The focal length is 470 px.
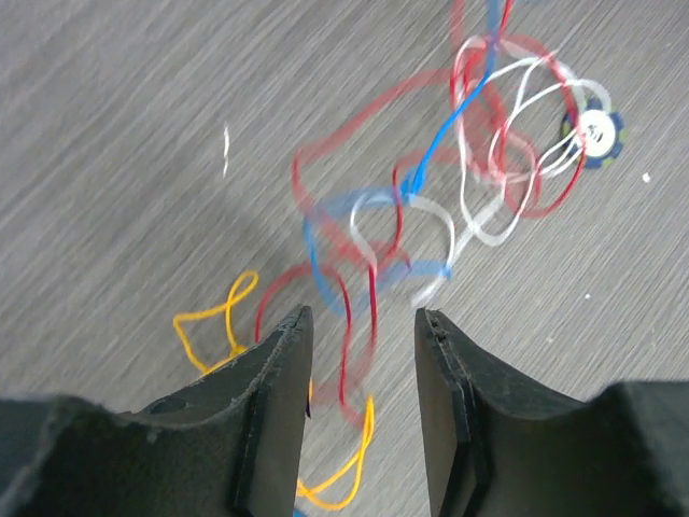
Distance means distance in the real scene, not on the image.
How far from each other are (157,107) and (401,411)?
0.197 m

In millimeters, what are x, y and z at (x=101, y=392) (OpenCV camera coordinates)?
(-115, 64, 228)

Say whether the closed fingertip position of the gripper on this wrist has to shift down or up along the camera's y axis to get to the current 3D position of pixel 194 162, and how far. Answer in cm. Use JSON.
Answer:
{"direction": "up", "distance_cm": 6.6}

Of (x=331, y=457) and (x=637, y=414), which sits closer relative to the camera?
(x=637, y=414)

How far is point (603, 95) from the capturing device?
260 millimetres

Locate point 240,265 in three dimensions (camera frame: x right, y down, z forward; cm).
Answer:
(-5.1, 0.4, 23.6)

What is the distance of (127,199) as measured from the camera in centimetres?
22.9

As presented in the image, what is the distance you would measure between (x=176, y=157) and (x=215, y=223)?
0.037m

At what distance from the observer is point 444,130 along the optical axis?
248mm

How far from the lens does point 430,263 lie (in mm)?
248

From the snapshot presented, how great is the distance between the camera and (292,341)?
0.110 metres

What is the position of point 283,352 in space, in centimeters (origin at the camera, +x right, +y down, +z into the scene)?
(-1.3, 2.0, 10.2)

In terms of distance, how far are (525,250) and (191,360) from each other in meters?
0.186

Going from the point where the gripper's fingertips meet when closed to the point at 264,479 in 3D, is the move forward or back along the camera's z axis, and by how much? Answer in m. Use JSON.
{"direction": "back", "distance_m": 0.073}

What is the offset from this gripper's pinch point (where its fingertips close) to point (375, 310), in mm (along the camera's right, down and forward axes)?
(8, 9, 96)

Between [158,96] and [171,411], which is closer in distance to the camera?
[171,411]

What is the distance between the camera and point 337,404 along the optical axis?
9.54 inches

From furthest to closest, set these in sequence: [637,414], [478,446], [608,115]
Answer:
[608,115]
[478,446]
[637,414]

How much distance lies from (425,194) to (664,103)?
16.2 centimetres

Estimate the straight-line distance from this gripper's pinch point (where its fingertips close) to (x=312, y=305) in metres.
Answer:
0.095

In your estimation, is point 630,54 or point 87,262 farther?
point 630,54

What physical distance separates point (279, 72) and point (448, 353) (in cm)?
18.7

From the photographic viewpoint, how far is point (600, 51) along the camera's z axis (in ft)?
0.854

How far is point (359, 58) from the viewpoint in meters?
0.242

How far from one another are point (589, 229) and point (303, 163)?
0.550 ft

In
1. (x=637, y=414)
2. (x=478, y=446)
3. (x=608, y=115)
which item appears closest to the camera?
(x=637, y=414)

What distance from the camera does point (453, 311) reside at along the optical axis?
0.250 metres
